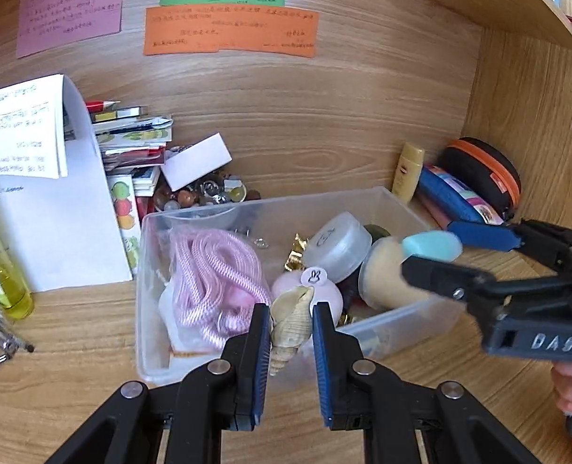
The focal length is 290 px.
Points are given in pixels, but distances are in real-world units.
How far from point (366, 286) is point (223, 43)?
303 millimetres

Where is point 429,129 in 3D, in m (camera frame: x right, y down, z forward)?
(0.245, -0.179, 0.432)

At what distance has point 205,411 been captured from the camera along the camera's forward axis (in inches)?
2.28

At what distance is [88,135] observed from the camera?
6.81 inches

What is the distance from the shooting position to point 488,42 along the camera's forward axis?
12.97 inches

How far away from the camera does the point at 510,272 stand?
327 mm

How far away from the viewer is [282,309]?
118 mm

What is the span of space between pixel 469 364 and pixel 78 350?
0.357 m

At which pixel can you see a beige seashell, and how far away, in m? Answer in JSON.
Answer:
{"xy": [291, 321], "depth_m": 0.112}

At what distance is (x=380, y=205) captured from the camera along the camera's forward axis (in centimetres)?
31.8

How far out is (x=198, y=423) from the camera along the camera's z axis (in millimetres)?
54

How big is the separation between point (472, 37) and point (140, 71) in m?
0.520

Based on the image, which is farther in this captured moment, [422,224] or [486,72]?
[486,72]

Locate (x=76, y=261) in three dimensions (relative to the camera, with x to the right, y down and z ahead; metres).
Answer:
(-0.211, 0.028, 0.235)

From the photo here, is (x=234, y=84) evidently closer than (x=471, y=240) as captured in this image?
No

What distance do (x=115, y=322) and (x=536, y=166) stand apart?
0.579m

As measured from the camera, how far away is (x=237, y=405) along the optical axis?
0.066m

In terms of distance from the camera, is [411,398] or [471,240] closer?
[411,398]
